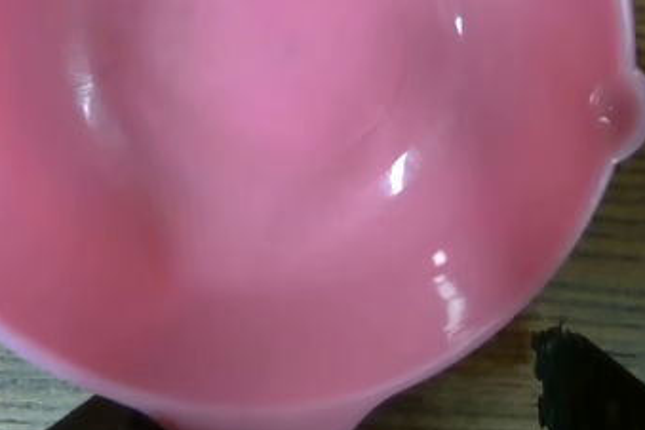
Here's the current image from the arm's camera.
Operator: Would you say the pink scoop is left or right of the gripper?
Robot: left
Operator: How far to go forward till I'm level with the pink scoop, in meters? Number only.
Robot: 0.017
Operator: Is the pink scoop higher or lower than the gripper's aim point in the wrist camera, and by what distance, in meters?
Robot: up: 0.039
